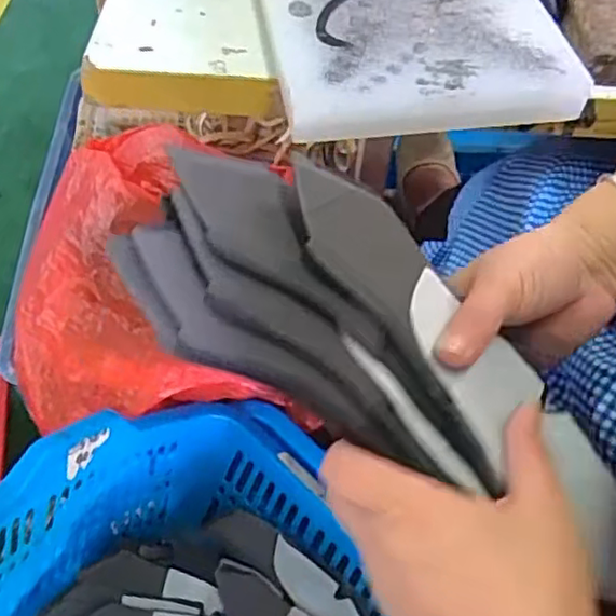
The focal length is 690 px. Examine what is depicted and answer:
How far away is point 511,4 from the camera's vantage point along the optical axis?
0.492 meters

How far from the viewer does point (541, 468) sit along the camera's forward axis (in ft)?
1.026

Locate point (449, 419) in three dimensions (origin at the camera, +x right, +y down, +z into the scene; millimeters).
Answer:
(61, 47, 314)

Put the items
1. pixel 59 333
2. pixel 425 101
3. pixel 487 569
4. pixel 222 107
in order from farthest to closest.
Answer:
pixel 59 333 → pixel 222 107 → pixel 425 101 → pixel 487 569

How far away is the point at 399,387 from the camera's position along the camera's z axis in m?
0.315

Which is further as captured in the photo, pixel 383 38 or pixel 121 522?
pixel 121 522

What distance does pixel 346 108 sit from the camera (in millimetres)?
431

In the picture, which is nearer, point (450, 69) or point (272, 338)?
point (272, 338)

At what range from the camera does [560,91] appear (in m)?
0.450

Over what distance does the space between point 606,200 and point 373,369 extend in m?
0.156

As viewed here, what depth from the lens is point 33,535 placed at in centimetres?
69.9

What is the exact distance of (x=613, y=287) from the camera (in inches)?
14.46

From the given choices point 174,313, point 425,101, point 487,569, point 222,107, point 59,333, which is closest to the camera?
point 487,569

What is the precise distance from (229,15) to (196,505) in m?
0.573

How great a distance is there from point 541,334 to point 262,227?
0.158 meters

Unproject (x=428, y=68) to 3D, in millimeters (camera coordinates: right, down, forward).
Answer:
(79, -158, 450)

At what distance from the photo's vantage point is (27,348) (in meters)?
0.790

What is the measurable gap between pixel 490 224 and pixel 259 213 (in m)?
0.431

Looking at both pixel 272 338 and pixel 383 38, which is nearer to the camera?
pixel 272 338

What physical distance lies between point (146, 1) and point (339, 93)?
8.05 inches

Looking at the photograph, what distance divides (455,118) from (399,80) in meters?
0.044

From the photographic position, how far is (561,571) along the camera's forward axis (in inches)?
10.74

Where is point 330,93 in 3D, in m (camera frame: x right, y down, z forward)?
(0.014, -0.138, 0.434)
